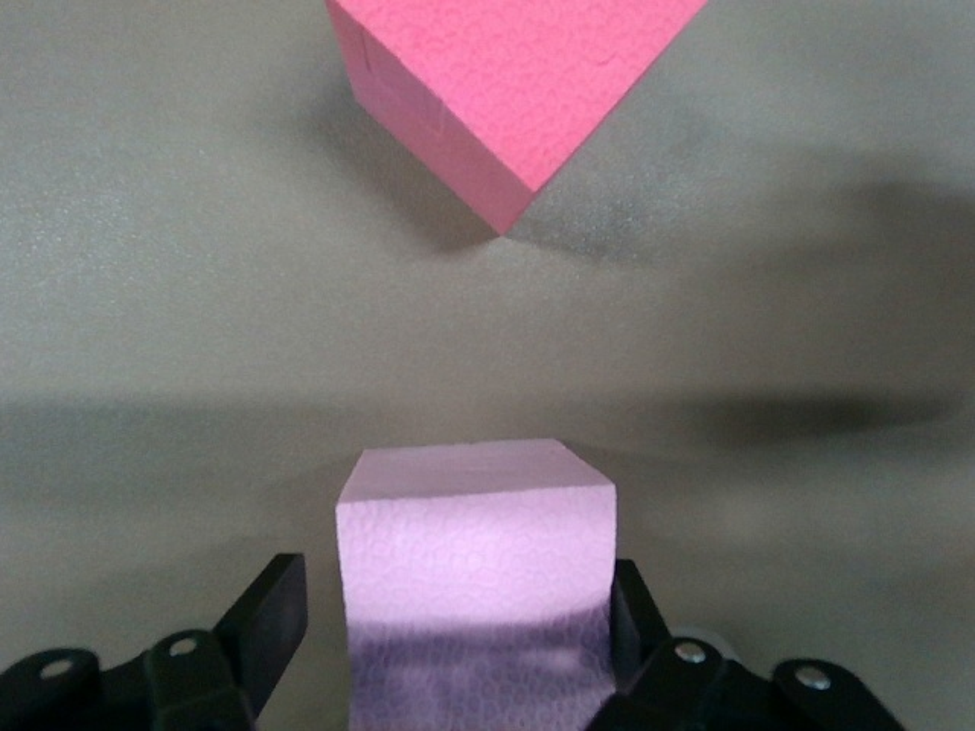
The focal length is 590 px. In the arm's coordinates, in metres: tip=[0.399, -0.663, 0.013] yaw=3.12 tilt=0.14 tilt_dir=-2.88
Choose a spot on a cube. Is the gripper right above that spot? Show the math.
Cube: at (479, 547)
Going straight down, the gripper lands at: (455, 595)
Error right in the picture ~ 0.003 m
Error up in the picture ~ 0.027 m
Picture right, in the arm's axes = (cos(yaw), sin(yaw)) = (cos(3.12), sin(3.12)) = (-1.000, 0.022)
Picture up, in the arm's axes = (-sin(yaw), cos(yaw)) = (-0.022, -1.000)
Move = error right * picture right + error up * picture up = 0.003 * (-1.000, 0.022) + 0.027 * (-0.022, -1.000) = (-0.004, -0.027) m
Goal = tip + move = (0.399, -0.663) + (-0.004, -0.027) = (0.395, -0.690) m
Length of the move = sqrt((-0.004)**2 + (-0.027)**2) = 0.027 m
Lined up (within 0.02 m)? 0.027 >= 0.02, so no
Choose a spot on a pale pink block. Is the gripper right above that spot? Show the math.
Pale pink block: at (492, 87)
Going straight down, the gripper lands at: (455, 595)
Error right in the picture ~ 0.008 m
Error up in the picture ~ 0.124 m
Picture right, in the arm's axes = (cos(yaw), sin(yaw)) = (cos(3.12), sin(3.12)) = (-1.000, 0.022)
Picture up, in the arm's axes = (-sin(yaw), cos(yaw)) = (-0.022, -1.000)
Move = error right * picture right + error up * picture up = 0.008 * (-1.000, 0.022) + 0.124 * (-0.022, -1.000) = (-0.011, -0.124) m
Goal = tip + move = (0.399, -0.663) + (-0.011, -0.124) = (0.388, -0.787) m
Length of the move = sqrt((-0.011)**2 + (-0.124)**2) = 0.124 m
Lined up (within 0.02 m)? 0.124 >= 0.02, so no
